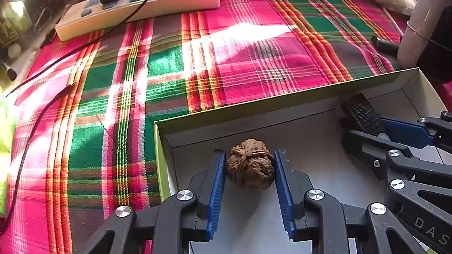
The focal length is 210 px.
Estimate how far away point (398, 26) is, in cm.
28.8
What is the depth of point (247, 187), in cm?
10.1
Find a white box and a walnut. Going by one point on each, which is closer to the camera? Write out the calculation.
White box: at (414, 89), depth ≈ 16.8 cm
Walnut: at (250, 164), depth ≈ 10.0 cm
Compare the depths: 10.0 < 16.8
Closer: walnut
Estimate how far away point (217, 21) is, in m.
0.228
